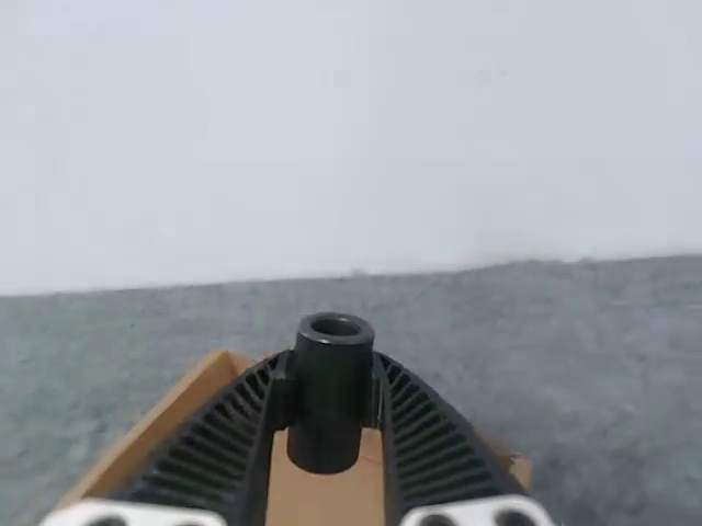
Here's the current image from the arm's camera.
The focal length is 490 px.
(1) Please compute the straight-line distance between the surface at (290,375) and the white wall located at (329,109). Give it in millimetres. Number only.
Solution: 192
(2) how far away is the white wall located at (329,109) from the camera in this shot
Give it in millimetres. Number only.
Solution: 271
(3) How far off is the surface at (455,36) from whoever took this picture? Give it in millimetres. Number only.
Solution: 248
(4) As seen in the photo, which lies farther from the camera: the surface at (406,419) or the surface at (240,104)?
Solution: surface at (240,104)
